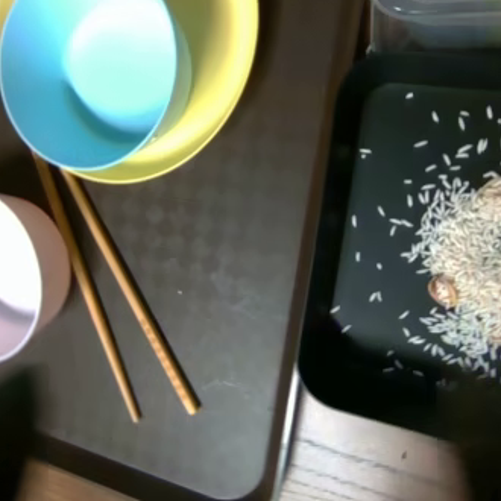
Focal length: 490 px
Before grasping the black tray @ [375, 378], does the gripper need to go left? Reply YES or NO.
NO
How far ahead, along the approach direction, is the black tray @ [375, 378] from the gripper fingers?
About 0.156 metres
Suppose you drive the end effector forward by 0.53 metres. Would you still come up short of the blue bowl @ [88, 43]? Reply YES or NO.
NO
Left of the end effector or right of it, where's the blue bowl @ [88, 43]?
Left
how far up or down should you move the gripper, in its own frame, to line up on the blue bowl @ [88, 43]?
0.046 metres up
